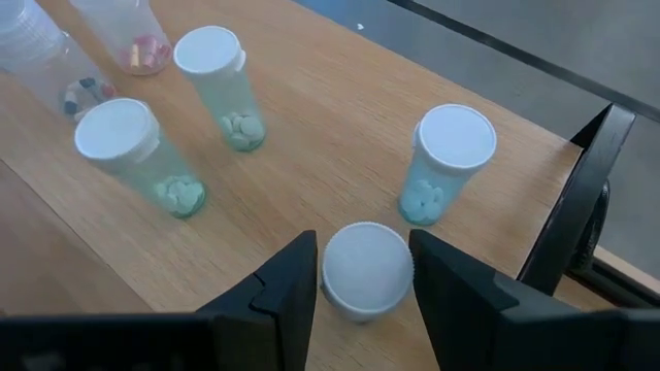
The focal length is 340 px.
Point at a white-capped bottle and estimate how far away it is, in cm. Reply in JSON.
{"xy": [366, 270], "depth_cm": 9.2}
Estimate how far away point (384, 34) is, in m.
1.654
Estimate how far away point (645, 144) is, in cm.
122.5
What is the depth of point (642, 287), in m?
0.269
